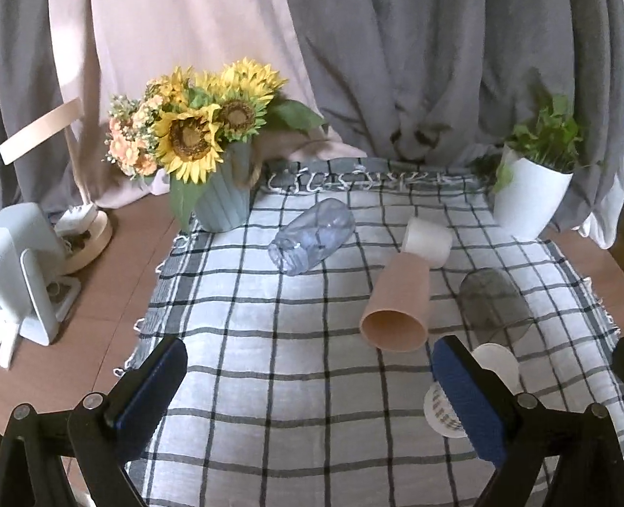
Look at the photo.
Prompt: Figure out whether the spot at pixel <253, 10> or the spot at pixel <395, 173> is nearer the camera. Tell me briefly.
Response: Closer: the spot at pixel <253, 10>

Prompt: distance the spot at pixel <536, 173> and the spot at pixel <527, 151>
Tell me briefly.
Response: 3.8 centimetres or so.

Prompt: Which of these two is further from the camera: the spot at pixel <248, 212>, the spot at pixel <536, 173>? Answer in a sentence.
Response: It would be the spot at pixel <248, 212>.

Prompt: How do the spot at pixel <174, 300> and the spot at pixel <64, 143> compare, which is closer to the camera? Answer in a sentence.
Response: The spot at pixel <174, 300> is closer to the camera.

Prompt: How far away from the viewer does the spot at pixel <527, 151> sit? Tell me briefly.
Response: Around 36.6 centimetres.

